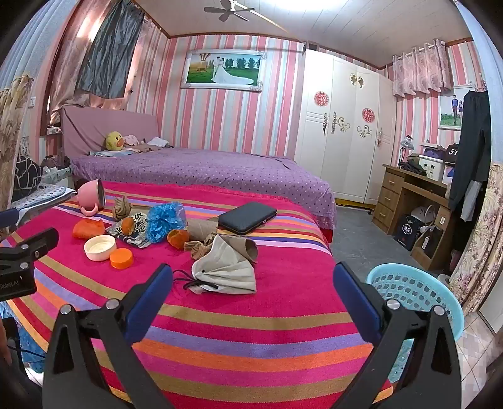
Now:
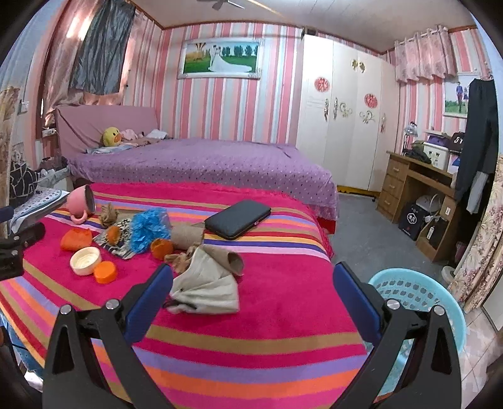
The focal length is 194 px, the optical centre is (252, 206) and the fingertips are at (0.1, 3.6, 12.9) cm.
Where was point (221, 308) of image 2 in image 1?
[240, 289]
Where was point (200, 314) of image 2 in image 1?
[221, 293]
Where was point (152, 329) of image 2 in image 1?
[174, 309]
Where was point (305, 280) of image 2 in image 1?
[312, 270]
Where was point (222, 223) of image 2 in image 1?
[233, 220]
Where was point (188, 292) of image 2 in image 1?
[210, 273]
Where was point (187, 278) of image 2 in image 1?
[208, 261]
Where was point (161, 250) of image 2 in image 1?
[178, 240]
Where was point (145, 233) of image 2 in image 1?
[162, 224]
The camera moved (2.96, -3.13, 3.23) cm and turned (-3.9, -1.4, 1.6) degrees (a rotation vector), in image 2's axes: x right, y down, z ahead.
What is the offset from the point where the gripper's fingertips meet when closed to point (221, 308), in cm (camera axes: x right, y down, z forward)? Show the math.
In image 1: (240, 289)
Lens distortion: too large to triangulate
Depth by eye ~ 20.5 cm
Right of the camera ~ -3.6 cm
Down from the camera ~ 12.1 cm
Offset = (right, down, depth) - fingertips = (-3.6, 12.1, 20.5) - (0.1, 3.6, 12.9) = (-3.7, 8.5, 7.6) cm
Would the fingertips close on that exact spot? no
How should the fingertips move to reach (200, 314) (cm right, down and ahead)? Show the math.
In image 1: (221, 293)
Lens distortion: too large to triangulate
Depth by eye ~ 20.4 cm
Right of the camera ~ -6.3 cm
Down from the camera ~ 13.1 cm
Offset = (right, down, depth) - fingertips = (-6.3, 13.1, 20.4) - (0.1, 3.6, 12.9) = (-6.4, 9.5, 7.5) cm
Would the fingertips close on that exact spot? no
